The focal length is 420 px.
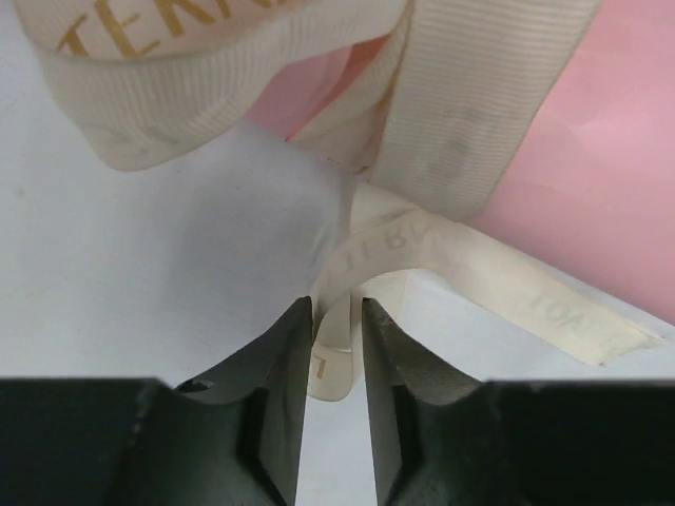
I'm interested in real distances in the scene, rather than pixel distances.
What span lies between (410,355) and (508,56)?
61 millimetres

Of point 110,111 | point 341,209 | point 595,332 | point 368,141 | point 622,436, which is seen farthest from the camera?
point 595,332

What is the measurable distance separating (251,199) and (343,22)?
86 millimetres

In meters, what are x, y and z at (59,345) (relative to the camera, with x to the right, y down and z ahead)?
(-0.122, 0.037, 0.178)

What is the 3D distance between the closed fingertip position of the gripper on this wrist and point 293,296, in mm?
22

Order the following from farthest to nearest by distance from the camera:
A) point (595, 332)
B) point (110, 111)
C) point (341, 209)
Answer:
point (595, 332) → point (341, 209) → point (110, 111)

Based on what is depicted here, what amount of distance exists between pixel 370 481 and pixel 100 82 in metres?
0.22

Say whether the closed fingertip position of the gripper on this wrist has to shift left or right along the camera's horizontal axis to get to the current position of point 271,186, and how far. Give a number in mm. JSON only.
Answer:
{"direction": "left", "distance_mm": 22}

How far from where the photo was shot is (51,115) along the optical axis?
13.3cm

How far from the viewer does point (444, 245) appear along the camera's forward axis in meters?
0.15

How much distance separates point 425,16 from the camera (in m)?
0.07

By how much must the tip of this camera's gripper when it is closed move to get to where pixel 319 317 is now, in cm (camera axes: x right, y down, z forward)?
(-0.6, 0.5, 0.9)

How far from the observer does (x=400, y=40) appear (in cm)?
7.2

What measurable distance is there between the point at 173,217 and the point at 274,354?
0.08 metres

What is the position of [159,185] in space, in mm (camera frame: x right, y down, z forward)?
(-63, -26, 144)

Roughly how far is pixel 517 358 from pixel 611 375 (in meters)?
0.05

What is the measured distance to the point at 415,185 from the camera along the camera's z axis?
93 millimetres

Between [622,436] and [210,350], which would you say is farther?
[210,350]

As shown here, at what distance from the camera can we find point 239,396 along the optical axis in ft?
0.20

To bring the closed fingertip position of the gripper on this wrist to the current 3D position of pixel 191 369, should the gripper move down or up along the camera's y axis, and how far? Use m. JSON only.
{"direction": "down", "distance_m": 0.032}

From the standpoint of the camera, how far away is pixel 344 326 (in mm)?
163

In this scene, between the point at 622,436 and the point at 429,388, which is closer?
the point at 622,436

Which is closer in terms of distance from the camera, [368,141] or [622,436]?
[622,436]

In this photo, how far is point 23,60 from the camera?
0.12 metres

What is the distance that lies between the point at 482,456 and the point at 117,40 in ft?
0.24

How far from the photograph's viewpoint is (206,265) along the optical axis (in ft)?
0.52

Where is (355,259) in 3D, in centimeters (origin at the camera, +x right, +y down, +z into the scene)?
(0.6, 0.0, 15.1)
